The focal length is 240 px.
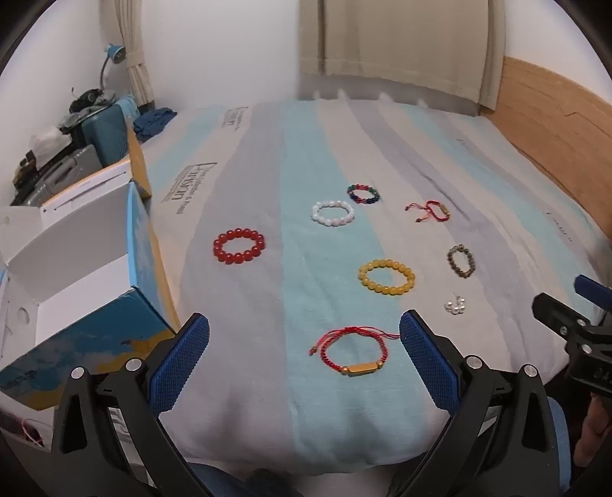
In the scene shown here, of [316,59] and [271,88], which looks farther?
[271,88]

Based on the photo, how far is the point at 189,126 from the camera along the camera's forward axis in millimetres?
864

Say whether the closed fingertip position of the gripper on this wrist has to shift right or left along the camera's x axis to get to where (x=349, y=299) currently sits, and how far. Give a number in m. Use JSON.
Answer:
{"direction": "right", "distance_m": 0.055}

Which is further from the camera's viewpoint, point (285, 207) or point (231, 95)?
point (231, 95)

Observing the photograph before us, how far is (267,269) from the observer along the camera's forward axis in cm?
30.9

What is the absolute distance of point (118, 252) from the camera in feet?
1.020

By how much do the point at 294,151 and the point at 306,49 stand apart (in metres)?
0.657

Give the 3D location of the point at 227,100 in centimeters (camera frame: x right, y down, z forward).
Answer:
(-41.3, -80.4, 101.8)

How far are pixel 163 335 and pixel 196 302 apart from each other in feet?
0.276

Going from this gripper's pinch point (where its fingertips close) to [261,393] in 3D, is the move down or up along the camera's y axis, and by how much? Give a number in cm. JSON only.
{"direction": "down", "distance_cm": 10.6}

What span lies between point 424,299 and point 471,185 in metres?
0.442

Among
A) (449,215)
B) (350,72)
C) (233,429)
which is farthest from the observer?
(350,72)

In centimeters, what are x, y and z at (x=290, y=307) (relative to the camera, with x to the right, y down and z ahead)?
(-1.7, 6.6, 26.9)

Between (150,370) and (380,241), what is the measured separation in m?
0.336

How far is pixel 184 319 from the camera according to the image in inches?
9.97

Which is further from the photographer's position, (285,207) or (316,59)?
(316,59)

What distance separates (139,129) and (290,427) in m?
1.306

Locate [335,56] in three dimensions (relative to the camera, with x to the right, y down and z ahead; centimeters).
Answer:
(14.3, -89.9, 80.5)

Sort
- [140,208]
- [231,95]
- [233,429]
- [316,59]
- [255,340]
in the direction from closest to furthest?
1. [233,429]
2. [255,340]
3. [140,208]
4. [316,59]
5. [231,95]

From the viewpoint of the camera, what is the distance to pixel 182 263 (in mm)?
314

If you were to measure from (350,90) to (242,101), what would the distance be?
1.908ft

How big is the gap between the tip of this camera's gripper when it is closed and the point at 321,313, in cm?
14.0

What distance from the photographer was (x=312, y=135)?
2.332ft

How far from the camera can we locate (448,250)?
1.075ft

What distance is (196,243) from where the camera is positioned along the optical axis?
34.2 cm

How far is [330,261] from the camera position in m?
0.318

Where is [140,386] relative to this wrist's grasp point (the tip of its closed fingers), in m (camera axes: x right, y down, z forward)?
(-0.053, 0.010, -0.077)
